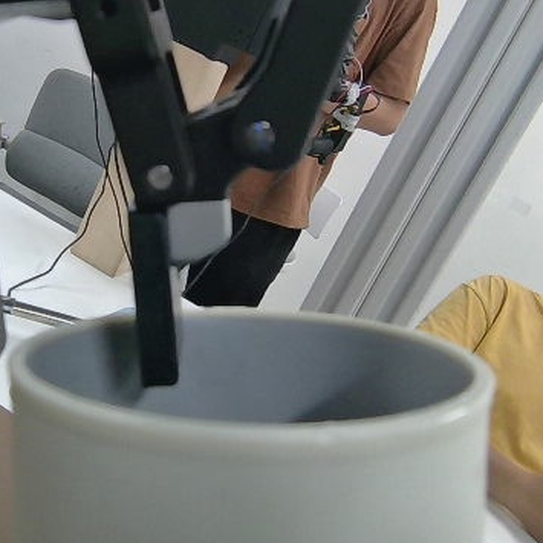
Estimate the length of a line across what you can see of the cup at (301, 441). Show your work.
Actual size ≈ 8.0 cm
Opposite edges: (16, 441), (487, 441)
Apparent size = 487 − 16 = 471 px
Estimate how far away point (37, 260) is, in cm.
112.2
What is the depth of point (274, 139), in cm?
12.0
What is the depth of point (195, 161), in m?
0.125
